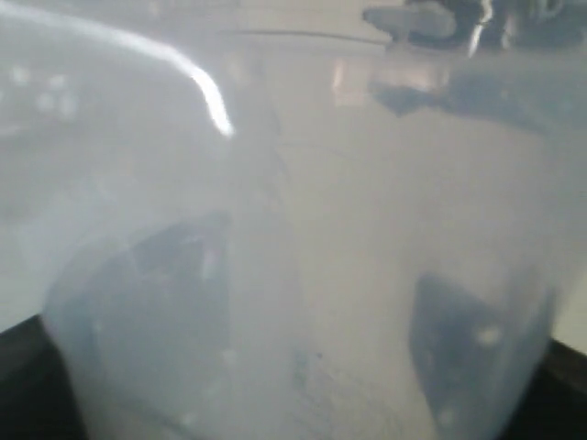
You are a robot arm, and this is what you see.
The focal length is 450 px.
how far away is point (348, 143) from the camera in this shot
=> 10.1 inches.
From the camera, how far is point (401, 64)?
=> 10.9 inches.
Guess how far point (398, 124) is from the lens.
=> 10.3 inches.
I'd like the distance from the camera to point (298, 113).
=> 10.6 inches.
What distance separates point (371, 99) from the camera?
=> 10.7 inches.
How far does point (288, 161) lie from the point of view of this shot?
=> 9.9 inches.
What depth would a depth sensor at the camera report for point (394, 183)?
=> 9.5 inches.
